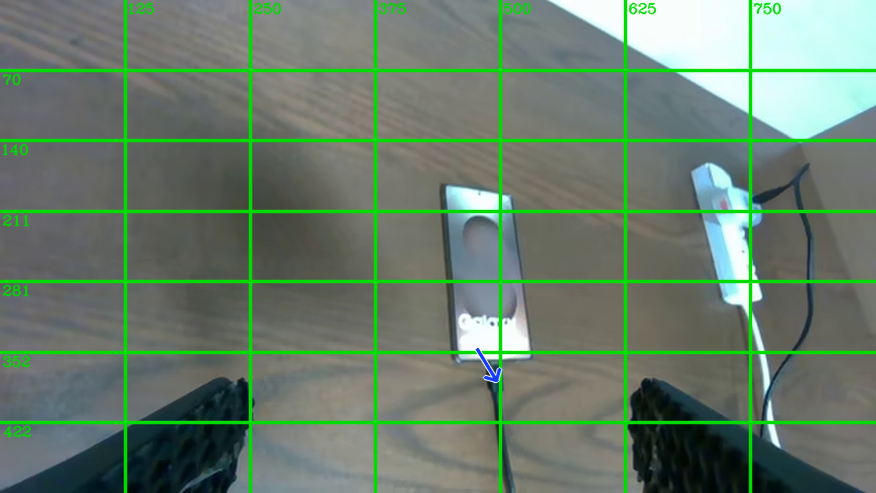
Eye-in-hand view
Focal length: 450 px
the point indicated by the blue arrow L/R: right
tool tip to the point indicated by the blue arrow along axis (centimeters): 21.4
